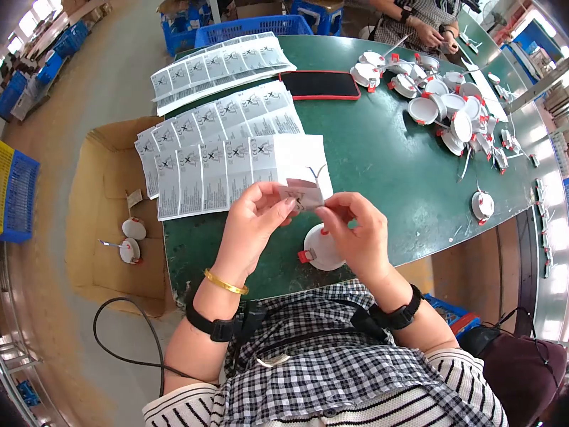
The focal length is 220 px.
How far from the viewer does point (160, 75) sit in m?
0.36

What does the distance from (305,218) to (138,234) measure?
445 millimetres

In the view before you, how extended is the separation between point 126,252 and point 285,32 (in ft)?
4.77

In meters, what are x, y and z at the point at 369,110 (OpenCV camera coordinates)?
(0.182, -0.221, 0.406)

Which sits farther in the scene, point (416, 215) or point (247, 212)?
point (416, 215)

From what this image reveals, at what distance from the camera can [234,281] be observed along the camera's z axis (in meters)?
0.25

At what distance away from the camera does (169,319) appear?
1.170 ft

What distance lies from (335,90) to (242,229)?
2.643ft

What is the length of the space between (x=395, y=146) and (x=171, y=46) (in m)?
1.88

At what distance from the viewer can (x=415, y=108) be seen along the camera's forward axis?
0.39 meters

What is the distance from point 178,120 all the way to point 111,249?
0.44 metres

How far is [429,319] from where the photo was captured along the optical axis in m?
0.24

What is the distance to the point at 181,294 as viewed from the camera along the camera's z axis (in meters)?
0.31

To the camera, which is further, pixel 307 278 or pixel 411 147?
pixel 411 147

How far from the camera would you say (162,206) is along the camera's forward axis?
32.9 centimetres

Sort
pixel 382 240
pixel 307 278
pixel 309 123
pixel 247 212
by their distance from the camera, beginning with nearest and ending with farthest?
pixel 382 240, pixel 247 212, pixel 307 278, pixel 309 123

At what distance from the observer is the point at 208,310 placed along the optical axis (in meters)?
0.24

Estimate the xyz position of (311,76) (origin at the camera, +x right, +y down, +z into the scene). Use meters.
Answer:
(0.113, -0.572, 0.780)

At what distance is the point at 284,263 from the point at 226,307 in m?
0.12

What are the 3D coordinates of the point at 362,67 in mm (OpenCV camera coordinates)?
(177, -332, 391)

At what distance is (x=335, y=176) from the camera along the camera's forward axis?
36.4cm

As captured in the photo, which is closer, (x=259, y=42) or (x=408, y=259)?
(x=408, y=259)

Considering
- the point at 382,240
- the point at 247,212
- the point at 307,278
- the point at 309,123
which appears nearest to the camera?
the point at 382,240
